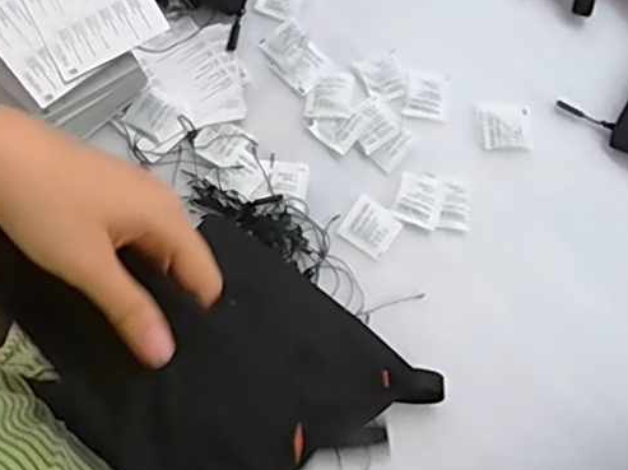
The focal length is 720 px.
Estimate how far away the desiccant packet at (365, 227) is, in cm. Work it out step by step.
Edges: (346, 212), (392, 243)
True size ≈ 4.5 cm
Size in the image = sqrt((392 - 346)^2 + (243 - 212)^2) = 55 px
Distance from the camera = focal length * true size / size in the image = 720 * 4.5 / 55 = 58.9 cm
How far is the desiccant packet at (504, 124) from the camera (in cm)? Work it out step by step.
Edges: (479, 127), (530, 127)
True size ≈ 4.3 cm
Size in the image = 530 - 479 = 51 px
Distance from the camera = focal length * true size / size in the image = 720 * 4.3 / 51 = 60.7 cm
